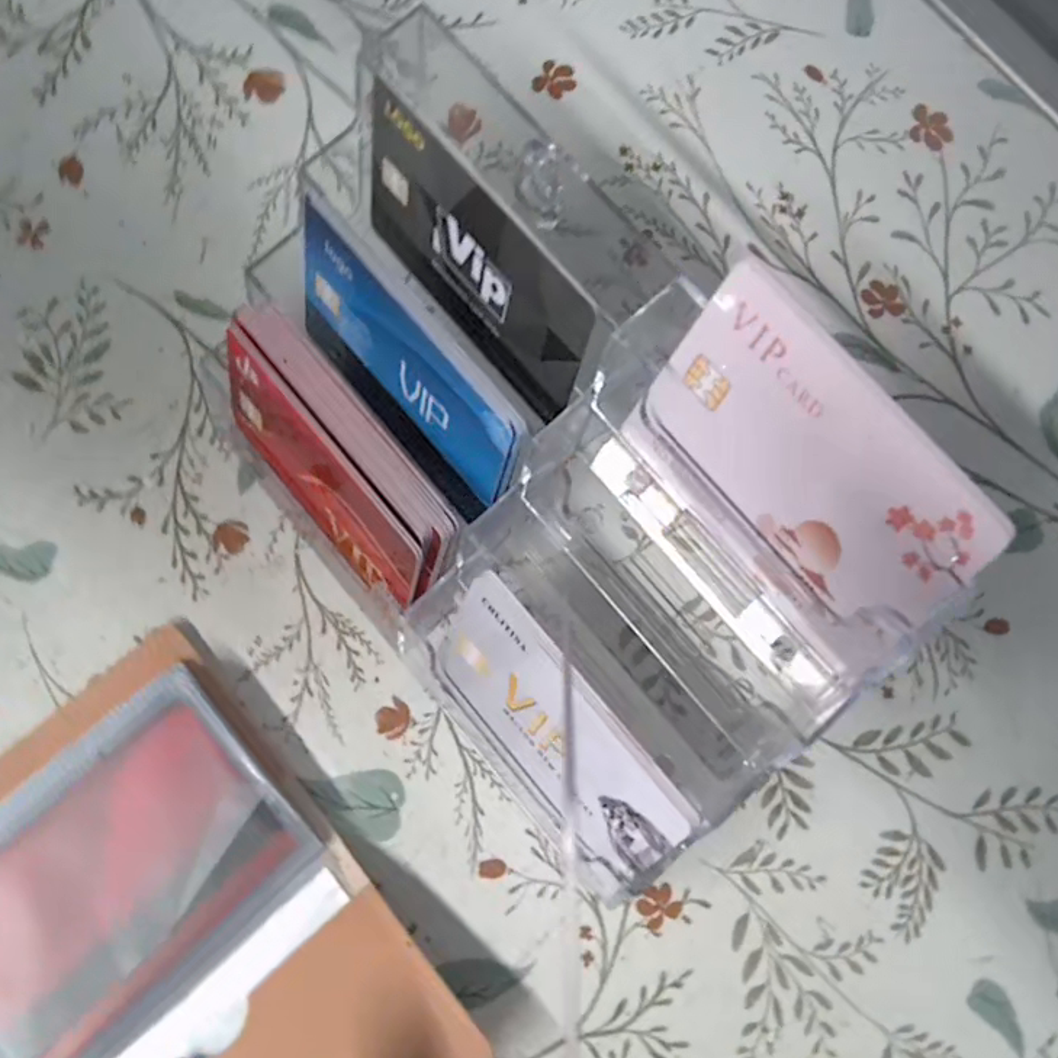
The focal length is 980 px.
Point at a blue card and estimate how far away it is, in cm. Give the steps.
Pixel: (470, 417)
Endpoints: (304, 240), (513, 462)
Size in pixels = √((513 - 304)² + (462 - 240)²) = 305 px
True size ≈ 8.8 cm
Distance from the camera = focal length × true size / size in pixels = 980 × 8.8 / 305 = 28.3 cm
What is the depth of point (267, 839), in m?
0.279
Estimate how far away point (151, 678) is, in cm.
29.9
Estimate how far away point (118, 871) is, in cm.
27.2
